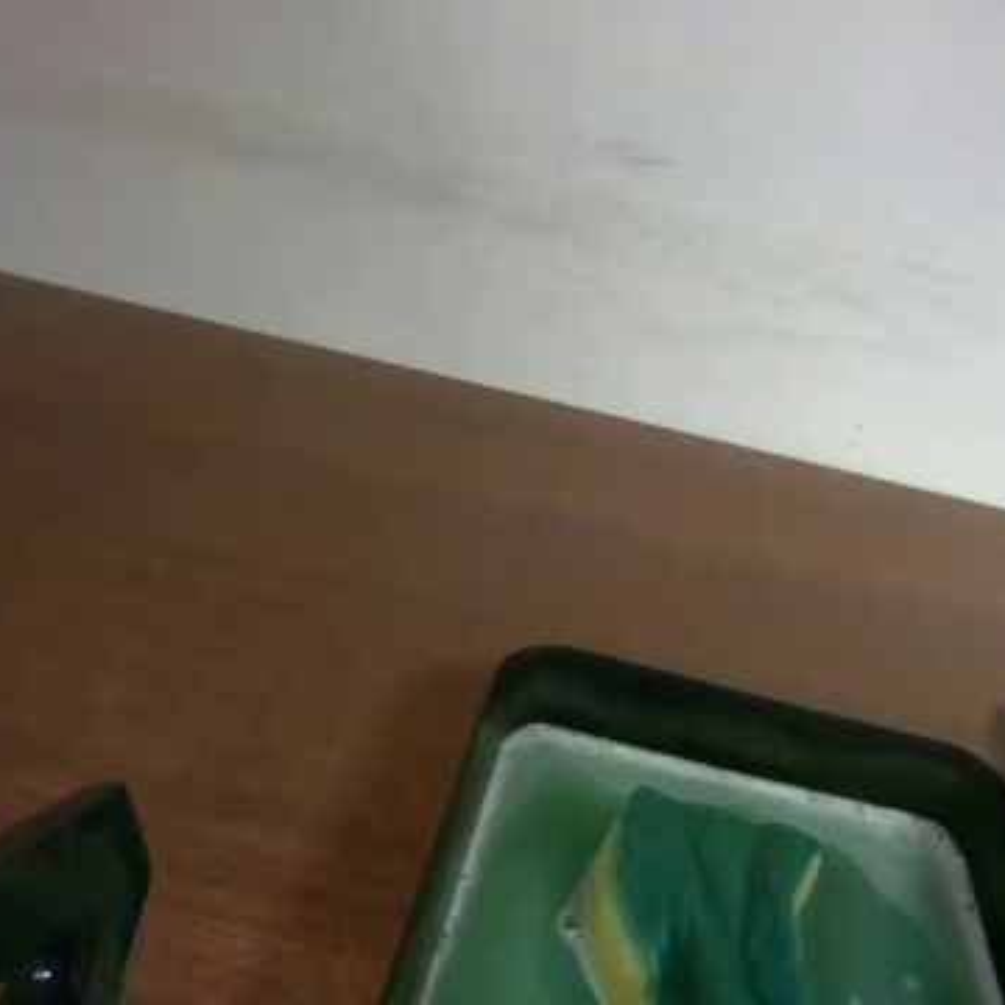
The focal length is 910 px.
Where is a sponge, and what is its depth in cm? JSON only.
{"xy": [696, 880], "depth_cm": 26.7}
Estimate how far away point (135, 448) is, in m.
0.475
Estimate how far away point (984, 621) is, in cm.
50.1
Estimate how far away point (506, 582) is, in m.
0.439
